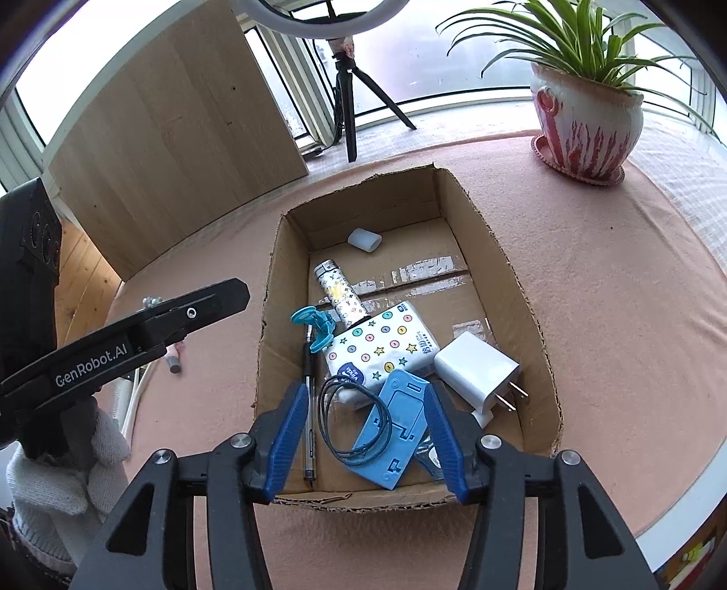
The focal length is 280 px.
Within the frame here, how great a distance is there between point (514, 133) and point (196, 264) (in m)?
0.565

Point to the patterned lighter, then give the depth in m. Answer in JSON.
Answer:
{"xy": [339, 295], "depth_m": 0.240}

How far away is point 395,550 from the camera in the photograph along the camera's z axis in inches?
5.48

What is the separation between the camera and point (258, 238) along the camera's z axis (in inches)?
14.42

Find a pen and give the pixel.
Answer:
(309, 409)

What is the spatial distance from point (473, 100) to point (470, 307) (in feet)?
1.699

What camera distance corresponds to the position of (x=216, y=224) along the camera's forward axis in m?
0.449

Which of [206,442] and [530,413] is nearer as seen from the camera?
[530,413]

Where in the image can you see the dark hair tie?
[355, 422]

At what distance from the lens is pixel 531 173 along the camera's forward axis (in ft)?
0.919

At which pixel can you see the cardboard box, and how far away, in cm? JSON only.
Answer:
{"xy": [268, 318], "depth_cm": 19.8}

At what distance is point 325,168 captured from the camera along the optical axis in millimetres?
425

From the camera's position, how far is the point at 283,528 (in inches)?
6.53

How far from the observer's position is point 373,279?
25.4cm

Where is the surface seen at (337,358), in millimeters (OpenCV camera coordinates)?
(-19, 31, 192)

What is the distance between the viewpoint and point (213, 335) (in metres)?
0.296

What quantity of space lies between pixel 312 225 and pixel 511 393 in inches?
9.41

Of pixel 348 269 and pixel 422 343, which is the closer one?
pixel 422 343

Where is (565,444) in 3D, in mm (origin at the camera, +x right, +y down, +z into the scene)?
(138, 90, 141)

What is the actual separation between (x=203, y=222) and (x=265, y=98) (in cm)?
26.2

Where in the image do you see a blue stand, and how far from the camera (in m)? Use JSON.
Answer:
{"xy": [400, 427], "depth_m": 0.162}

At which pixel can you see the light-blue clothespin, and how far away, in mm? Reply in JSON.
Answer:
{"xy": [325, 322], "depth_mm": 226}

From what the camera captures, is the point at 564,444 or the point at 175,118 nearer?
the point at 564,444
